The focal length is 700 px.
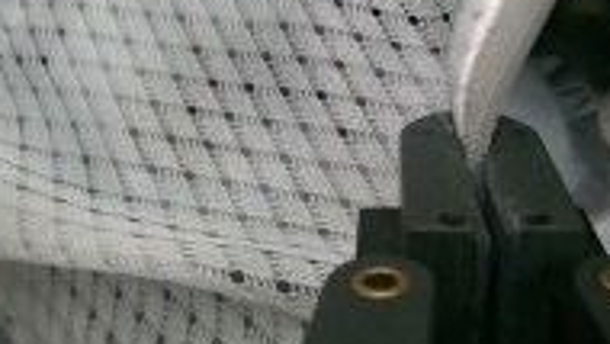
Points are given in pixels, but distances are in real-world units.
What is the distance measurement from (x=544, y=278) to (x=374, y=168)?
55mm

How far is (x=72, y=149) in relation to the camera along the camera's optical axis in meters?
0.140

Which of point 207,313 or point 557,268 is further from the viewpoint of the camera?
point 207,313

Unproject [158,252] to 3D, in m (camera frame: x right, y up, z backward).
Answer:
(-0.024, -0.013, -0.123)

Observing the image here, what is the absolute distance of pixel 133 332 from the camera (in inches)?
5.41

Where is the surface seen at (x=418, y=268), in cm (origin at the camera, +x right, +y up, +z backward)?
(1.2, -1.0, -7.3)

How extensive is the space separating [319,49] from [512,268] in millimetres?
72

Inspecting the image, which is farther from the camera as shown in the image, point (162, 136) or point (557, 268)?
point (162, 136)

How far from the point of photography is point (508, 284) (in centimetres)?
7.7

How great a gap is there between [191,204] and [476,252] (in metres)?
0.066

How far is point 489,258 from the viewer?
8.1 centimetres

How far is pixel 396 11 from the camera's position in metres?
0.133

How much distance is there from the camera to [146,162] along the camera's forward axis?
135mm

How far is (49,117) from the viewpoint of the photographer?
14.3 centimetres

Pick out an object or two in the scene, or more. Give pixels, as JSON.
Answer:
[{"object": "mesh cloth", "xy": [110, 20]}]

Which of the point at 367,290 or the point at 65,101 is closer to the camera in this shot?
the point at 367,290

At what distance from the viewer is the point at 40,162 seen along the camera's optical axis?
0.139 m

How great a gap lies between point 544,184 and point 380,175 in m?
0.045
